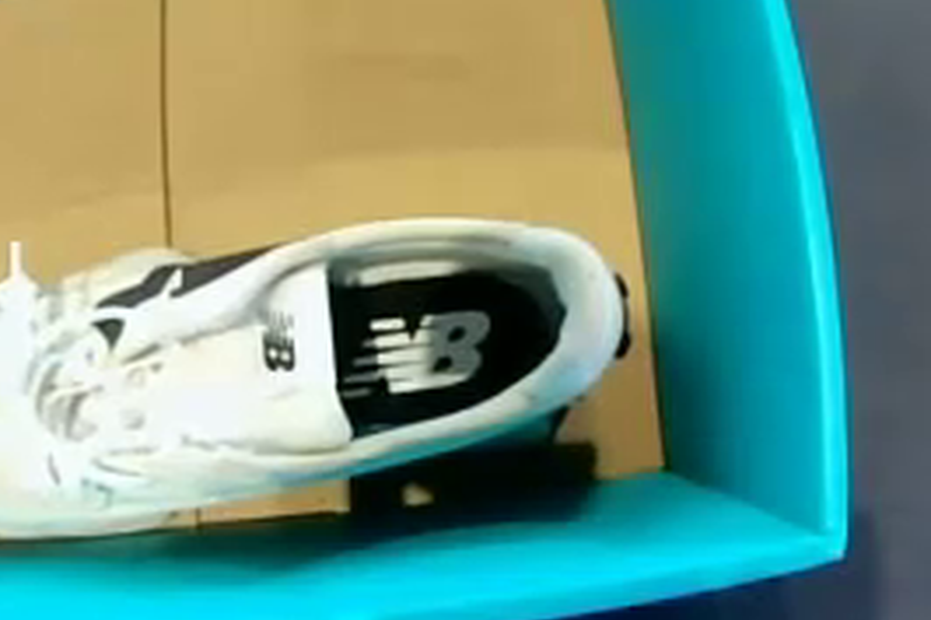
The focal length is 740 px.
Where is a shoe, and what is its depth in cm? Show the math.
Location: (120, 401)
Endpoints: (248, 252), (275, 492)
Apparent size = √((275 − 248)² + (492 − 252)²) = 242 px
Real size ≈ 7.2 cm
Distance = focal length × real size / apparent size = 740 × 7.2 / 242 = 22.0 cm
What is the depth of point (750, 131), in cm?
20.8
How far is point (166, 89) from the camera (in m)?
0.30
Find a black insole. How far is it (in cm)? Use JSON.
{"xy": [432, 345], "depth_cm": 26.7}
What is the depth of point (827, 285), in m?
0.19
